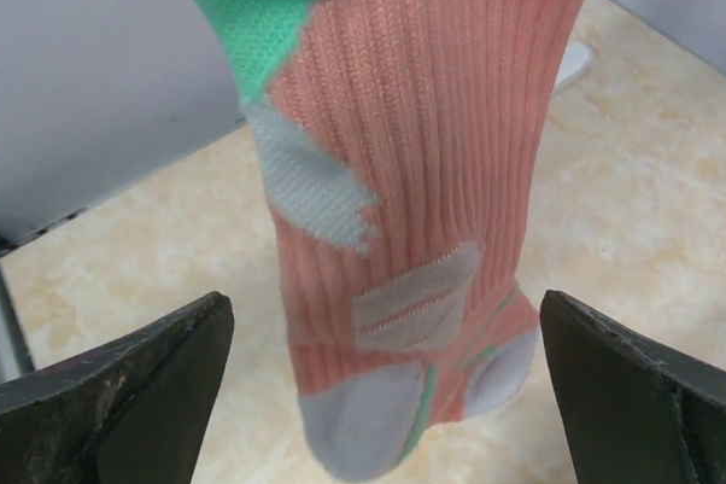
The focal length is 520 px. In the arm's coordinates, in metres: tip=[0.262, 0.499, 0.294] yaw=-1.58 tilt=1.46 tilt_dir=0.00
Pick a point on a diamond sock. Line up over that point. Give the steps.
Diamond sock: pixel (397, 65)
Spot straight below the gripper: (385, 303)
Gap right in the image: about 0.006 m
Gap up in the image: about 0.000 m
Image right, in the arm's axes = (cos(yaw), sin(yaw)) = (cos(-1.58), sin(-1.58)) = (-0.009, -1.000)
Image up, in the arm's axes = (-sin(yaw), cos(yaw)) = (1.000, -0.009)
Move = gap right * image right + gap up * image up = 0.006 * (-0.009, -1.000) + 0.000 * (1.000, -0.009) = (0.000, -0.006) m
Goal = tip + move = (0.262, 0.499) + (0.000, -0.006) = (0.262, 0.493) m
Length of the move = sqrt(0.000^2 + (-0.006)^2) = 0.006 m
Lined up already (within 0.02 m)? 0.006 < 0.02, so yes
